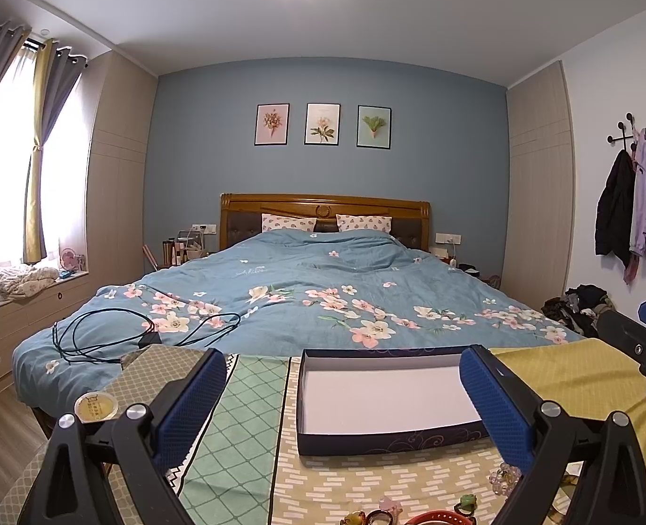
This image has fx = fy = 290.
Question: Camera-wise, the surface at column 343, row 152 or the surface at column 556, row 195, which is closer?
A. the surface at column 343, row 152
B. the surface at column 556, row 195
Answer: B. the surface at column 556, row 195

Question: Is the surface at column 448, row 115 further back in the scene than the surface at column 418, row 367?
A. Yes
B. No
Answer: A. Yes

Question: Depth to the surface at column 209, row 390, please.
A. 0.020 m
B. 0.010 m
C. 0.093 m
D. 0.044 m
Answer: C. 0.093 m

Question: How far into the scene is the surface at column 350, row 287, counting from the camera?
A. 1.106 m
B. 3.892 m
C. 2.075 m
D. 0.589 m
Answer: A. 1.106 m

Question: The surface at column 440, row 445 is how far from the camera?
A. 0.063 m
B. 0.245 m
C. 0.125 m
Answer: B. 0.245 m

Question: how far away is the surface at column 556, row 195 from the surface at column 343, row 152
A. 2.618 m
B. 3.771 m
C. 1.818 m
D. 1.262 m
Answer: C. 1.818 m

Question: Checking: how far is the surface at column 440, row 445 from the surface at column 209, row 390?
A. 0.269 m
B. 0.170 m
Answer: A. 0.269 m

